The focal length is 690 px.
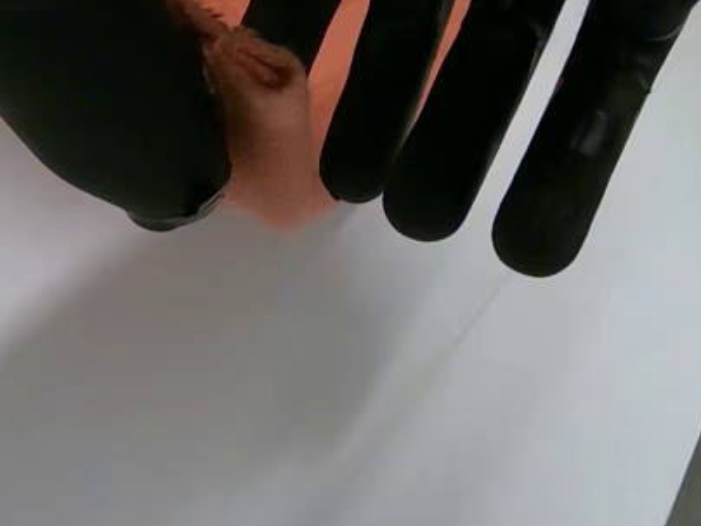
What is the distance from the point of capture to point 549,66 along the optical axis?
38.8 centimetres

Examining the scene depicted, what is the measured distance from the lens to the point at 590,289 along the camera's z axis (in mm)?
338

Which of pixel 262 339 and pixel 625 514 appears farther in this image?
pixel 625 514

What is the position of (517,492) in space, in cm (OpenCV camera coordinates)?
(6.7, 9.2, 27.6)

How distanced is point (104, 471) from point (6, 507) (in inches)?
1.10

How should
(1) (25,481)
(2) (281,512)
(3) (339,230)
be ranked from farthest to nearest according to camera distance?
(3) (339,230) > (2) (281,512) > (1) (25,481)

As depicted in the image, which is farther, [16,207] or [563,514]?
[563,514]

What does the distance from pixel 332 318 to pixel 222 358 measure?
0.046 meters

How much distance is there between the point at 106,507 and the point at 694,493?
1041mm

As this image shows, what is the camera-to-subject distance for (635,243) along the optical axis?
0.372 metres

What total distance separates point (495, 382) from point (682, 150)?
24.3 centimetres

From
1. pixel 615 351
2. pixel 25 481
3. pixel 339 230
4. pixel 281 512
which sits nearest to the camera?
pixel 25 481

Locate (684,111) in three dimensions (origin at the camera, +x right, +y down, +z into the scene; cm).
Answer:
(22.0, -10.0, 45.6)

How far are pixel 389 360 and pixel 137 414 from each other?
97mm

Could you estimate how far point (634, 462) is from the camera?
0.311m

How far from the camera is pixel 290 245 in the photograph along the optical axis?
0.849 feet

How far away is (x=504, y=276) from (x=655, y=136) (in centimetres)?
18.5

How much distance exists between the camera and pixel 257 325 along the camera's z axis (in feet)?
0.795

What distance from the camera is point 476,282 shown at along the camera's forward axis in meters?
0.300

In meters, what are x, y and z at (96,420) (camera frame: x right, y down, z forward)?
(-0.077, 0.048, 0.205)

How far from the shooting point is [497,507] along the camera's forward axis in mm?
269

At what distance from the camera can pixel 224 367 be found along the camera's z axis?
231 millimetres

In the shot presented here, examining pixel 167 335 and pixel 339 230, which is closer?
pixel 167 335
